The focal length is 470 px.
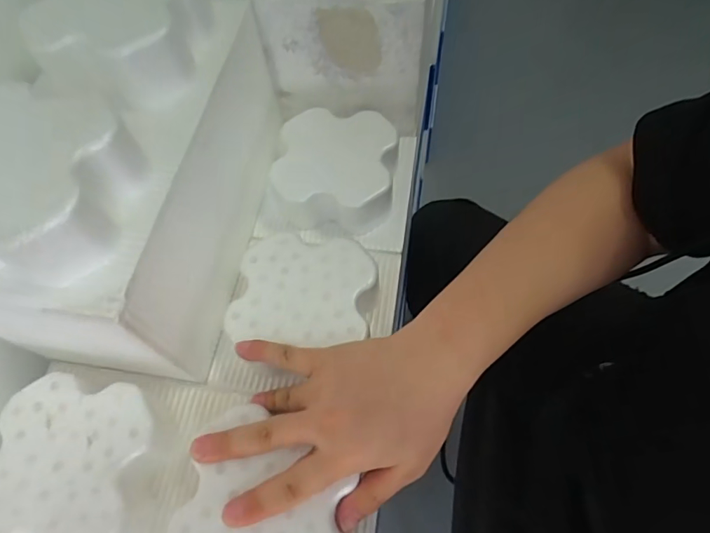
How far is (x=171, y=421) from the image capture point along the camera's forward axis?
399 mm

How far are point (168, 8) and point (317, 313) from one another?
0.807ft

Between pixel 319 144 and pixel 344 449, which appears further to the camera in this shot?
pixel 319 144

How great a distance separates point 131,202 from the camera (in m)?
0.300

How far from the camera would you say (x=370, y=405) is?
30.9 cm

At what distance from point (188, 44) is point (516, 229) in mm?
294

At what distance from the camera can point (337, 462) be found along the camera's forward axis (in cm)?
30.1

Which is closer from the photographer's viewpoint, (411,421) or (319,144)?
(411,421)

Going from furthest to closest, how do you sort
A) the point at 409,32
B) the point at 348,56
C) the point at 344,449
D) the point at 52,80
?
the point at 348,56 → the point at 409,32 → the point at 52,80 → the point at 344,449

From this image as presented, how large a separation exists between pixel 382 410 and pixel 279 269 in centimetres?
15.1

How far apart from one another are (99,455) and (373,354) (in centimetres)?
20.6

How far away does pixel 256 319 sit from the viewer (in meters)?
0.371

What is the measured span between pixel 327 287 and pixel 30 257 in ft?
0.665

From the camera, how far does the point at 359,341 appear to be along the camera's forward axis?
351mm

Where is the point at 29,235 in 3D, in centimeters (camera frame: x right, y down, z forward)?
(-17.0, -1.6, 24.3)

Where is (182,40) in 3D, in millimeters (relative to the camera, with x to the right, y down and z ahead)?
(-126, -166, 342)

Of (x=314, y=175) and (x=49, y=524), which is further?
(x=314, y=175)

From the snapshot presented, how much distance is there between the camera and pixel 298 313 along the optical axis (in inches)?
14.72

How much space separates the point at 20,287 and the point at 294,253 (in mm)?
192

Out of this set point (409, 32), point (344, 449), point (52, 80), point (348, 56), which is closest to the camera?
point (344, 449)

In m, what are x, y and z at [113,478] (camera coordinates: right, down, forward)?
(-0.165, 0.146, 0.320)

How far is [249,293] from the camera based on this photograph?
0.386m

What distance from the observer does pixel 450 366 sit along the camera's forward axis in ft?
1.062
